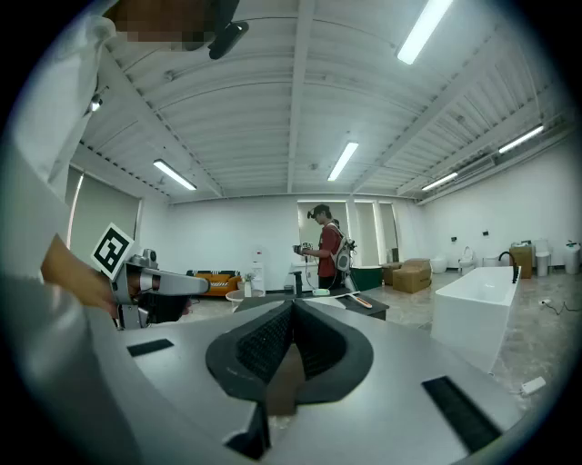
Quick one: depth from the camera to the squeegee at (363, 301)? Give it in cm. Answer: 72.8 cm
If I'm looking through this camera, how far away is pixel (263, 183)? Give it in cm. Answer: 353.2 cm
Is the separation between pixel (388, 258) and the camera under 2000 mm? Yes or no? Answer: No
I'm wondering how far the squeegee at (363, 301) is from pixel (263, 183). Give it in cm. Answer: 352.2 cm
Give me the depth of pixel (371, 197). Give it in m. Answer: 4.130 m
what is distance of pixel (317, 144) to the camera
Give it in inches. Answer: 86.5 in
